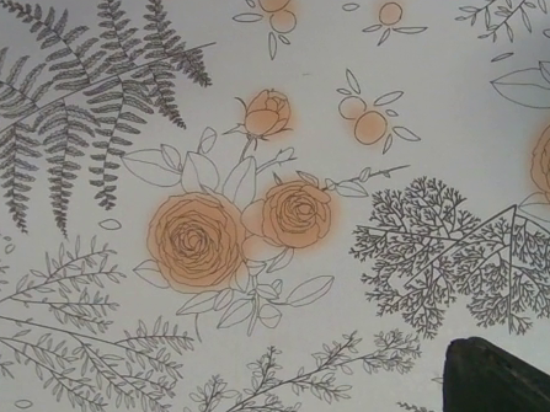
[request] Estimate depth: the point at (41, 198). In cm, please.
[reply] 21.0 centimeters
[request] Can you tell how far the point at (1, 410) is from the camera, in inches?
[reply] 8.8 inches
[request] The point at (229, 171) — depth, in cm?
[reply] 20.7 centimeters
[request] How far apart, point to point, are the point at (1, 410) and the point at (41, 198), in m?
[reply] 0.096 meters
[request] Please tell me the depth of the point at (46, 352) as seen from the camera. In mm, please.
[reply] 219 millimeters
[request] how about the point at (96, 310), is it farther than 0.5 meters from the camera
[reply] Nope
